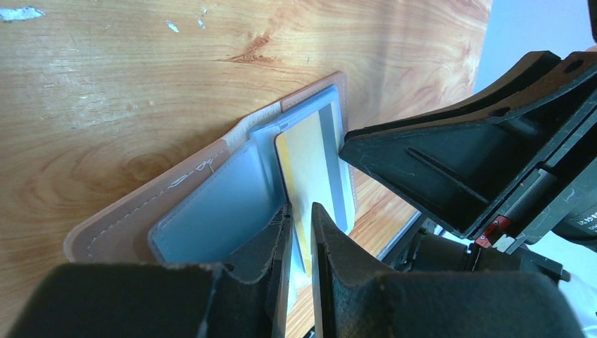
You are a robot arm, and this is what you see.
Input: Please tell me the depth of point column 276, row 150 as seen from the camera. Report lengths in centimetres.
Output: Point column 276, row 150 sits about 13.6 cm away.
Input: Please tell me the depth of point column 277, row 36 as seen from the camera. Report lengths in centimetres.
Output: Point column 277, row 36 sits about 13.5 cm away.
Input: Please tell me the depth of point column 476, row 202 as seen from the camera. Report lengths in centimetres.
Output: Point column 476, row 202 sits about 15.9 cm away.
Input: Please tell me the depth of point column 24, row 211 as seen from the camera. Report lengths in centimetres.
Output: Point column 24, row 211 sits about 8.0 cm away.
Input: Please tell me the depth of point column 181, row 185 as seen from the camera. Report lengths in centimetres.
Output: Point column 181, row 185 sits about 10.6 cm away.
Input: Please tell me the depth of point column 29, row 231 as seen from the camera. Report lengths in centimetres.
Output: Point column 29, row 231 sits about 8.1 cm away.
